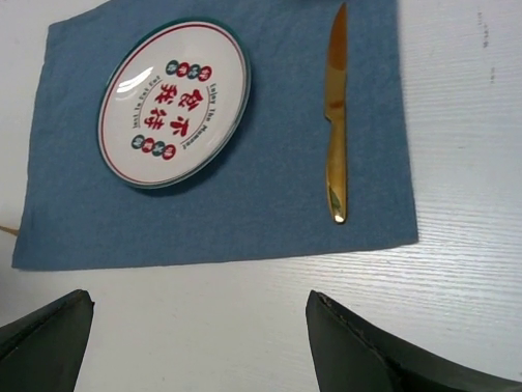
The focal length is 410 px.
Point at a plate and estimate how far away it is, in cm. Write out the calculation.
Location: (175, 99)
Opposite edges: (115, 174), (232, 31)
Apparent span = sqrt((232 - 115)^2 + (174 - 31)^2) = 185 px
True span ≈ 19.8 cm
Depth = focal length * true span / apparent span = 410 * 19.8 / 185 = 43.9 cm
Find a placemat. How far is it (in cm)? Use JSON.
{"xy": [253, 204], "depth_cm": 39.0}
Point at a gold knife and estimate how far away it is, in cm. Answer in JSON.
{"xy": [336, 61], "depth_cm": 37.7}
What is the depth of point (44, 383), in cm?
10.8
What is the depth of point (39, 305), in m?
0.505
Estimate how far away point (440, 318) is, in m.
0.299
